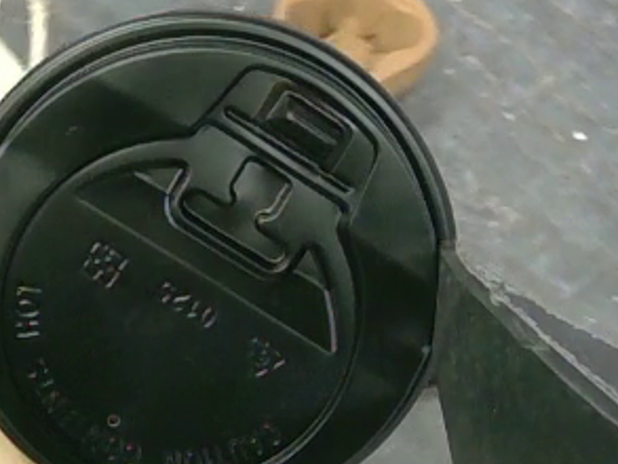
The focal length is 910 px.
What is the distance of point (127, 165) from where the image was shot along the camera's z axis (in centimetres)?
14.4

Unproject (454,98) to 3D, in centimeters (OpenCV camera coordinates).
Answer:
(11.3, -10.7, 73.3)

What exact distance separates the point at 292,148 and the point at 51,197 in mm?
39

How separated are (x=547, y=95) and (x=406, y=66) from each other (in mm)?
155

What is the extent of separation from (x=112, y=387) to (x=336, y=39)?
0.57 m

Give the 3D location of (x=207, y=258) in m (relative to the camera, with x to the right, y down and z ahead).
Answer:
(-0.017, 0.004, 0.148)

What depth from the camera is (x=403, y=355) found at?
15.4 cm

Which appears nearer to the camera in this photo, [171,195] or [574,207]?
[171,195]

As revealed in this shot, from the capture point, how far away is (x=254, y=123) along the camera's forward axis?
0.14 meters

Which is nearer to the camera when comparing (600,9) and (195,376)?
(195,376)

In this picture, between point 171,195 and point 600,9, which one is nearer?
point 171,195

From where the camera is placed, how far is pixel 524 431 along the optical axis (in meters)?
0.11

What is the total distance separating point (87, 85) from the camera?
0.460 ft

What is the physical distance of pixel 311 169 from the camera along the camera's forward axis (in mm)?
147

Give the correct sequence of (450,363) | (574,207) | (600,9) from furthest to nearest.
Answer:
(600,9) > (574,207) > (450,363)

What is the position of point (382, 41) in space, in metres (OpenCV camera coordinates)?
(0.054, -0.143, 0.684)

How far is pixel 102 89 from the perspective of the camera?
0.14 metres

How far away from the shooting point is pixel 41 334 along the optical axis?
145mm

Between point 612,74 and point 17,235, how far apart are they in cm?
69.9

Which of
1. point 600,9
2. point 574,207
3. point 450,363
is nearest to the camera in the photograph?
point 450,363

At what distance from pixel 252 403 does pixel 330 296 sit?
0.02 m

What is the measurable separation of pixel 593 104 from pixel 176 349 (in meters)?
0.66

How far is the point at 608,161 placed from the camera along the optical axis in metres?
0.72
